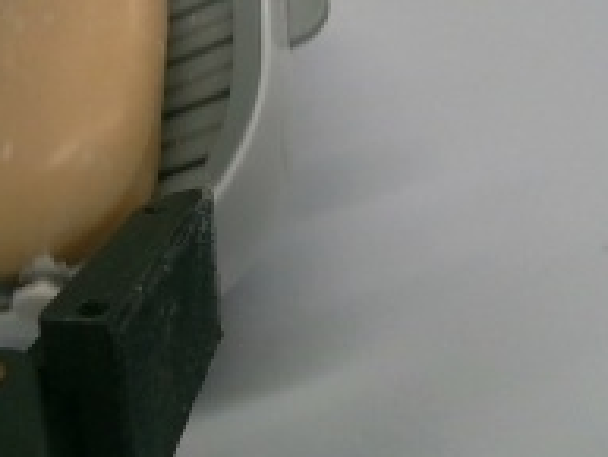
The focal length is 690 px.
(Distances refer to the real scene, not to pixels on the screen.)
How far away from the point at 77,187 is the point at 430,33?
0.466ft

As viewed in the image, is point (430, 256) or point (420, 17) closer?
point (430, 256)

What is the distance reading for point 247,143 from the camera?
119mm

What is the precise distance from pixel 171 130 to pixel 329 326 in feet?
0.197

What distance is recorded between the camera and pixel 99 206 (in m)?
0.124

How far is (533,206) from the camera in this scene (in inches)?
7.44

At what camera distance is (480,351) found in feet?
0.546

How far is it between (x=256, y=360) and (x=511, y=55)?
132mm

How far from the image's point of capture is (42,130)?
0.130 meters

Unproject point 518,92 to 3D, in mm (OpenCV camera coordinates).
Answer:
(69, -43, 212)

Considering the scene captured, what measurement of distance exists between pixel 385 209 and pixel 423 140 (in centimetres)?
2.8

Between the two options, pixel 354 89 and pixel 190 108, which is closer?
pixel 190 108

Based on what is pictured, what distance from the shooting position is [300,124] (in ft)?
0.668

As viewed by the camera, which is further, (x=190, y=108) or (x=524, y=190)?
(x=524, y=190)

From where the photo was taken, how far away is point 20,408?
6.5 centimetres

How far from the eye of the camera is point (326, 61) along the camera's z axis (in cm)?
21.8

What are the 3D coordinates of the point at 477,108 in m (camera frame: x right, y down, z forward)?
(0.054, -0.037, 0.208)

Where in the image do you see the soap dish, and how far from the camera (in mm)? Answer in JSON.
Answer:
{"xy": [200, 39], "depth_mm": 168}
